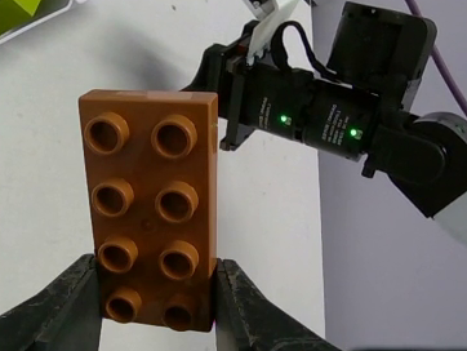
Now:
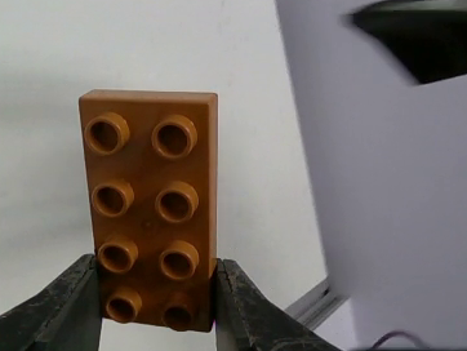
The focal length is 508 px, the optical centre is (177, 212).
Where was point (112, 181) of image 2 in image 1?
moved
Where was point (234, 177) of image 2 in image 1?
[255, 278]
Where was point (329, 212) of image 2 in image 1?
[341, 334]
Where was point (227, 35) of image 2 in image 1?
[271, 151]
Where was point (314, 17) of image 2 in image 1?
hidden
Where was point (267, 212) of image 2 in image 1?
hidden
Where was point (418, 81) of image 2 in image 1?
[421, 208]
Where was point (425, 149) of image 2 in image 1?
[441, 289]
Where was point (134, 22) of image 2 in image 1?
hidden
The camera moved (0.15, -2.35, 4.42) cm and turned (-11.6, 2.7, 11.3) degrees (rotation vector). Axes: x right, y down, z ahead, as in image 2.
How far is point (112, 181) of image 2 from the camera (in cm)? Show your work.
Match in image 1: it moved, so can't triangulate
Depth by eye ≈ 12.4 cm
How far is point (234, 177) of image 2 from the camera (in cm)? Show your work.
Match in image 1: (255, 278)
Lens distortion: small
Corrected for the turn = (255, 278) rotated by (11.6, -2.7, -11.3) degrees = (232, 161)
Shift in y = 161 − 177 = -16 px
Pixels from centre = 161 − 212 = -51 px
Depth = (focal length × move down − pixels from centre × move ahead) / shift = (508 × (-2.35) − (-51) × 4.42) / (-16) = (-1193.8 − (-225.42)) / (-16) = -968.38 / (-16) = 60.5 cm
